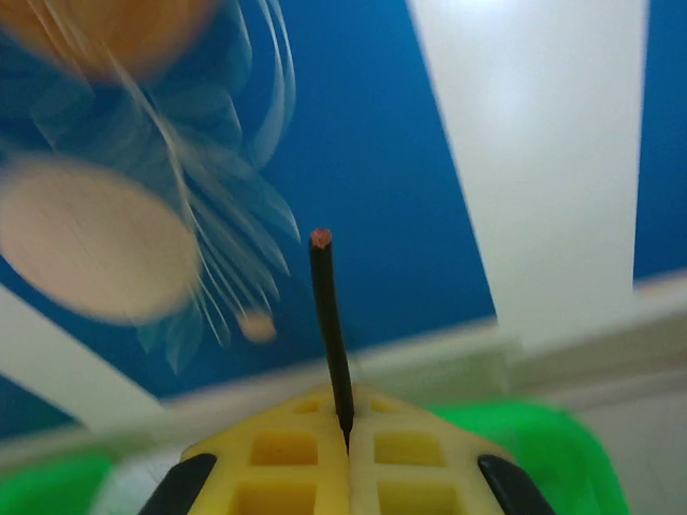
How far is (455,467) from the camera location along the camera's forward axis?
0.062 meters

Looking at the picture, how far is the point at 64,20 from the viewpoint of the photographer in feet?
0.806

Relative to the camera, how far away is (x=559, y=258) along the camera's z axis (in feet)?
1.200

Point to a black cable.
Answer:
(329, 322)

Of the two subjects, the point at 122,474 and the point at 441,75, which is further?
the point at 122,474

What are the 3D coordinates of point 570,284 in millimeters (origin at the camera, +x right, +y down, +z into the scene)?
(212, 25, 388)

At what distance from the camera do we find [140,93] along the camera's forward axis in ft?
0.896

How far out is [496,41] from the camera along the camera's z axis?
0.825ft

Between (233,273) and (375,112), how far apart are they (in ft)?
0.622

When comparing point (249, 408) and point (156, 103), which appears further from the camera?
point (249, 408)

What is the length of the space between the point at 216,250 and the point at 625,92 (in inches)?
12.64

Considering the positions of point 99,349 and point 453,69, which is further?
point 99,349

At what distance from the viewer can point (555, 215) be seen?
13.20 inches

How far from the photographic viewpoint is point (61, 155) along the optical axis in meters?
0.301

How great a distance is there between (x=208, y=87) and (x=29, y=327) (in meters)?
0.336

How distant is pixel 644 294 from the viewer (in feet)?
1.300

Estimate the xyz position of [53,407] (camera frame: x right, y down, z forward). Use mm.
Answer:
(-366, 190, 530)

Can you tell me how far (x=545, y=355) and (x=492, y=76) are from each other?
322 millimetres
